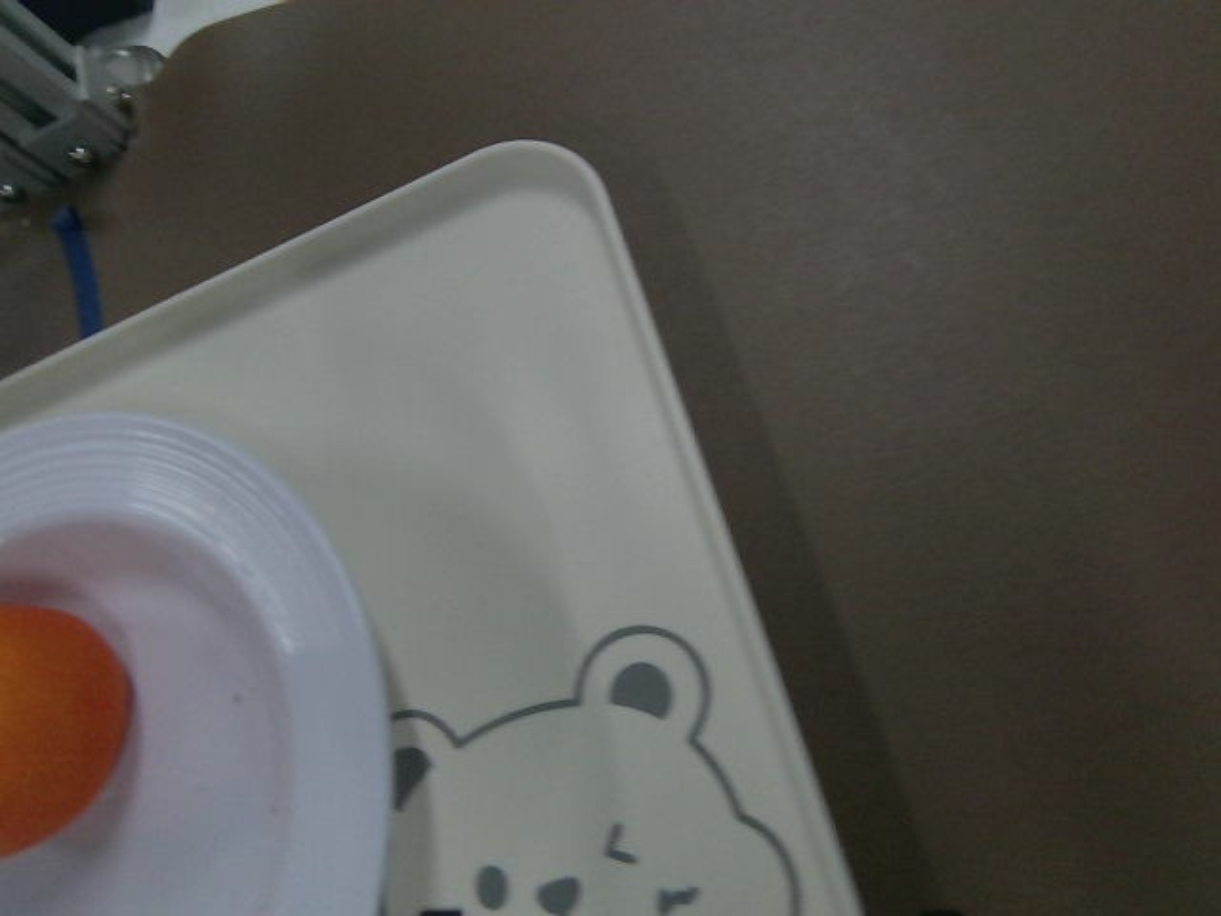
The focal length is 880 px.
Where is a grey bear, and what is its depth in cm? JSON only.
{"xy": [611, 800], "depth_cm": 22.7}
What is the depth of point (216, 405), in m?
0.299
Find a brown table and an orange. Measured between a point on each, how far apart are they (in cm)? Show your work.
Brown table: at (954, 382), depth ≈ 22.9 cm
Orange: at (46, 743), depth ≈ 24.8 cm
Difference in the image plane ≈ 26.8 cm
Depth difference = 24.8 - 22.9 = 1.9 cm
Distance = √(difference in the image plane² + depth difference²) = √(26.8² + 1.9²) = 26.9 cm
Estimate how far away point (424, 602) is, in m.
0.257
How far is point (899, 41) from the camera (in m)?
0.260
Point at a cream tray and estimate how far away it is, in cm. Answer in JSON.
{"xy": [475, 382], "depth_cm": 27.2}
